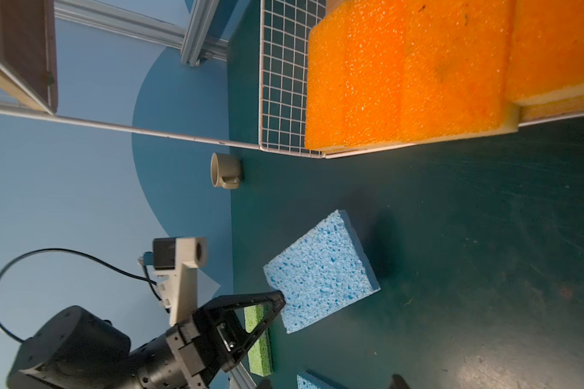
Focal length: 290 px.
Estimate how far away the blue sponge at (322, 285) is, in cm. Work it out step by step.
Physical size ≈ 7.6 cm
Opposite edges: (299, 238), (336, 311)
Size in pixels = √((336 - 299)² + (311 - 238)²) = 82 px
Distance = focal length × physical size / size in pixels = 290 × 7.6 / 82 = 26.9 cm
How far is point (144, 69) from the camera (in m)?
0.65
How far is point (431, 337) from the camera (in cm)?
22.6
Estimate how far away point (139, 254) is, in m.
0.66
